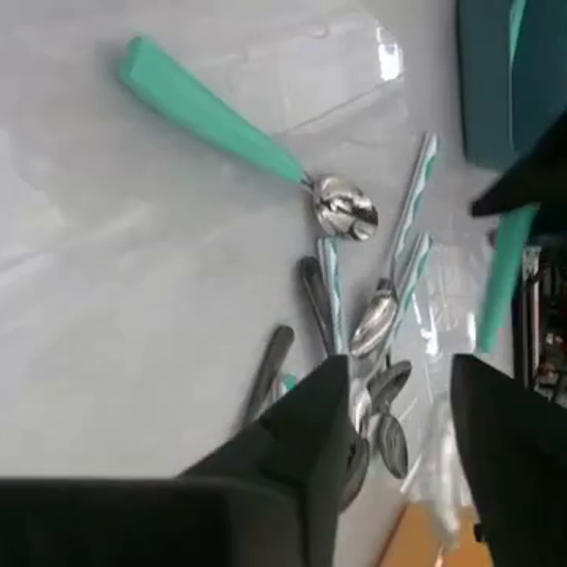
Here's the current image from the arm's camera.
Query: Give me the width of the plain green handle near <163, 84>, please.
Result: 19 millimeters.
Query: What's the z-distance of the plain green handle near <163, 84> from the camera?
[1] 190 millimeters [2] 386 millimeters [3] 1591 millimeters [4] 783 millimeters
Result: 1
